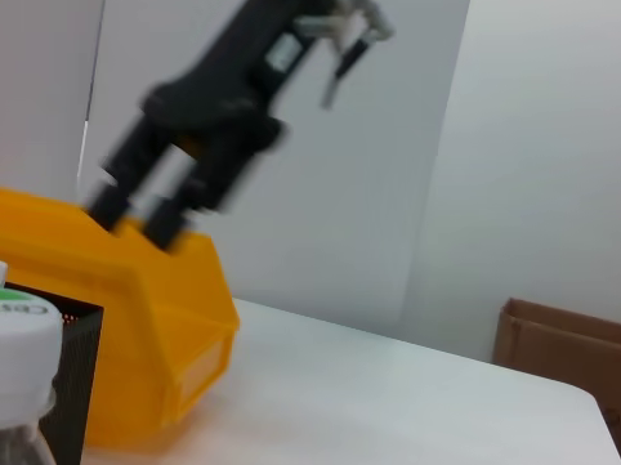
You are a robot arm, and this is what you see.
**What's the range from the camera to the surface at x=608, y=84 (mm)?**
2625 mm.

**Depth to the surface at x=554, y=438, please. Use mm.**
671 mm.

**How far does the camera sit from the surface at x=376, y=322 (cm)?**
91.6 cm.

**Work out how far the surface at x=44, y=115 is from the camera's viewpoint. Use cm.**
84.9 cm.

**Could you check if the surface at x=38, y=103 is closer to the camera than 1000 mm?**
Yes.

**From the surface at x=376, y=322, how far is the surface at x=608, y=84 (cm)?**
201.3 cm.

